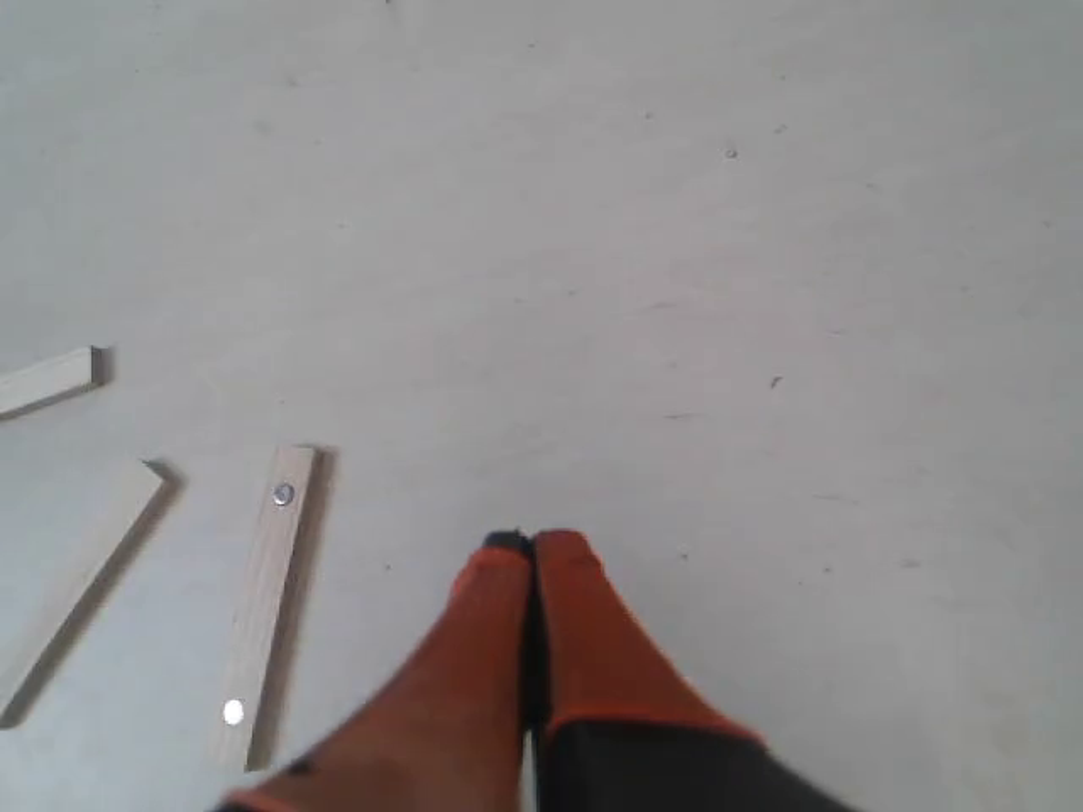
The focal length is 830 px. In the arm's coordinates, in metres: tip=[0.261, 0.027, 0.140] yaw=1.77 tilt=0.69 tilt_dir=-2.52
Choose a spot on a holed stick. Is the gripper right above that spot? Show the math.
Holed stick: pixel (273, 592)
Going straight down, the gripper lands at: (687, 595)
Error right in the image ≈ -0.151 m
Error up in the image ≈ 0.000 m
Image right, in the arm's axes = (cos(yaw), sin(yaw)) = (cos(1.77), sin(1.77)) = (-0.198, 0.980)
Image up, in the arm's axes = (-sin(yaw), cos(yaw)) = (-0.980, -0.198)
Move = error right × image right + error up × image up = -0.151 × (-0.198, 0.980) + 0.000 × (-0.980, -0.198) = (0.030, -0.148) m
Goal = tip + move = (0.261, 0.027) + (0.030, -0.148) = (0.291, -0.121) m
Distance to move = √(0.030² + (-0.148)²) = 0.151 m
Lined up (within 0.02 m)? 0.151 ≥ 0.02, so no
